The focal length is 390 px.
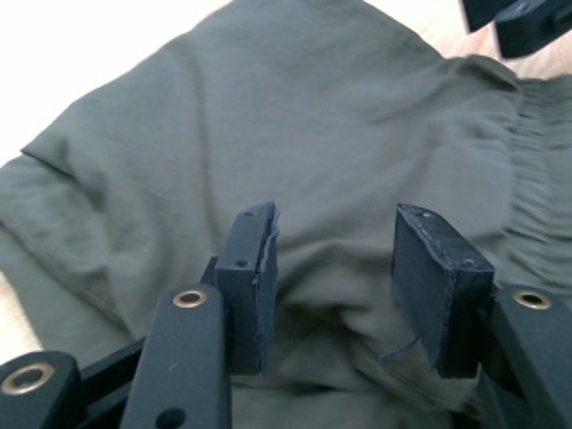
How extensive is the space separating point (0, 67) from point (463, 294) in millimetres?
279

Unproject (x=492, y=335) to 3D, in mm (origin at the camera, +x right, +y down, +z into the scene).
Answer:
(37, 22, 67)

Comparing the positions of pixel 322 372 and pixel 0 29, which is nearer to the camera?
pixel 322 372

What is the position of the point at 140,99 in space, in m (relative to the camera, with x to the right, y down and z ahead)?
(-0.076, -0.061, 0.207)

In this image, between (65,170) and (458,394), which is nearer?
(458,394)

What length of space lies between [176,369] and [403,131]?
182 millimetres

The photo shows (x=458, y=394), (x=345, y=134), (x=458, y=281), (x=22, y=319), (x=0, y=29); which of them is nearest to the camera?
(x=458, y=281)

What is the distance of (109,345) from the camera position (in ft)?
0.456

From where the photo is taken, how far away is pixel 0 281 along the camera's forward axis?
0.555 feet

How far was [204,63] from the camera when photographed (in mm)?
219

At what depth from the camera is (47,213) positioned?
17.1 cm

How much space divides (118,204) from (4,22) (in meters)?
0.182

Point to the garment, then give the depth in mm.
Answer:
[281, 133], 203 mm

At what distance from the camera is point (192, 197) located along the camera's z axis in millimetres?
177

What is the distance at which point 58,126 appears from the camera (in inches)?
7.55

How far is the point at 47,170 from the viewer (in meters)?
0.184

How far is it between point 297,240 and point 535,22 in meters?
0.140

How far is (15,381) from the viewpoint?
0.058 metres
